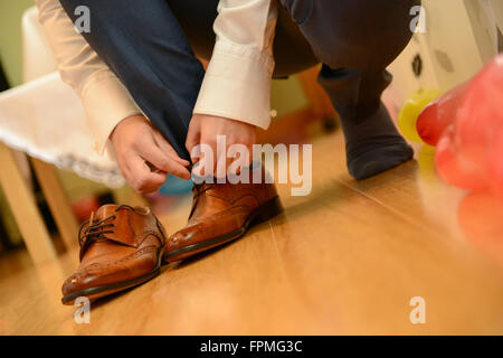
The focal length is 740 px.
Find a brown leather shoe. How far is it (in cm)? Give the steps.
Pixel: (222, 216)
Opposite edges: (165, 248), (275, 187)
Apparent span = sqrt((275 - 165)**2 + (248 - 187)**2) = 126 px
Actual span ~ 22.4 cm
Depth = focal length * actual span / apparent span = 740 * 22.4 / 126 = 131.6 cm
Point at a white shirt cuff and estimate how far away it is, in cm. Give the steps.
Pixel: (237, 85)
Opposite edges: (237, 120), (238, 45)
Apparent span = sqrt((238 - 237)**2 + (120 - 45)**2) = 75 px
Actual span ~ 12.7 cm
Depth = focal length * actual span / apparent span = 740 * 12.7 / 75 = 125.3 cm
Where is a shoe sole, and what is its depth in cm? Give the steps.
Pixel: (230, 236)
Opposite edges: (167, 262), (282, 206)
Apparent span = sqrt((282 - 167)**2 + (262 - 206)**2) = 128 px
Actual span ~ 24.5 cm
Depth = focal length * actual span / apparent span = 740 * 24.5 / 128 = 141.6 cm
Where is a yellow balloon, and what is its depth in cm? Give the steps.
Pixel: (415, 112)
Opposite edges: (404, 135), (427, 88)
Apparent span = sqrt((427 - 404)**2 + (135 - 88)**2) = 52 px
Actual span ~ 12.4 cm
Depth = focal length * actual span / apparent span = 740 * 12.4 / 52 = 176.5 cm
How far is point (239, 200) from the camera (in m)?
1.337
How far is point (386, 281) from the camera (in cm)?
92.9
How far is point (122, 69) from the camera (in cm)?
133.3
